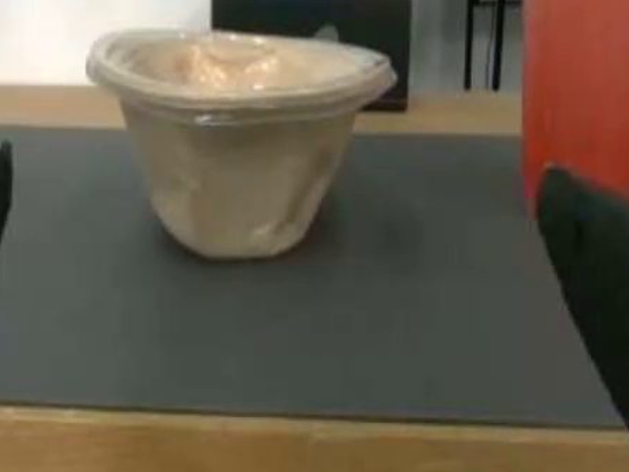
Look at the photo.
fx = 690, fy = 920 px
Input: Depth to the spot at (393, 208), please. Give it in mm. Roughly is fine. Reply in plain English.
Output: Along the camera's viewing axis, the spot at (393, 208) is 411 millimeters out.
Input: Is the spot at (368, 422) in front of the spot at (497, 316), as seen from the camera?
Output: Yes
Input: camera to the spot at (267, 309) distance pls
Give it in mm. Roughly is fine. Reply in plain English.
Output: Looking through the camera, the spot at (267, 309) is about 285 millimeters away.
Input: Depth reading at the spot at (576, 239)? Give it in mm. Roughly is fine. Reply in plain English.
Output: The distance between the lens and the spot at (576, 239) is 120 millimeters.
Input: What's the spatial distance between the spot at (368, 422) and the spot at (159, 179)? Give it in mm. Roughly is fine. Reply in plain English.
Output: Taking depth into account, the spot at (368, 422) and the spot at (159, 179) are 134 millimeters apart.
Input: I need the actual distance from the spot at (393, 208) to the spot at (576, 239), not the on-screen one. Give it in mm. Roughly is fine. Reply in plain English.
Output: Taking depth into account, the spot at (393, 208) and the spot at (576, 239) are 291 millimeters apart.
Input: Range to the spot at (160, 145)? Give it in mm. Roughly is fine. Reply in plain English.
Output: Measured from the camera, the spot at (160, 145) is 287 millimeters away.
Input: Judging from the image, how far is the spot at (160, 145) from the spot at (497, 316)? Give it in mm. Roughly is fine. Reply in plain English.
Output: The spot at (160, 145) and the spot at (497, 316) are 148 millimeters apart.
